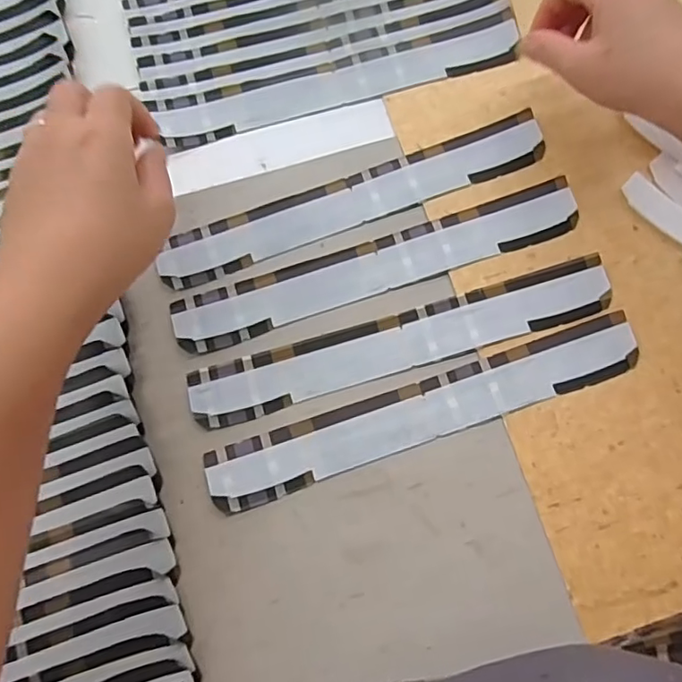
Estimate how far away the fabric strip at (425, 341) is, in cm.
34.1
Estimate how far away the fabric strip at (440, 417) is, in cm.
32.9
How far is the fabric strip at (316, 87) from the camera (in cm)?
38.2
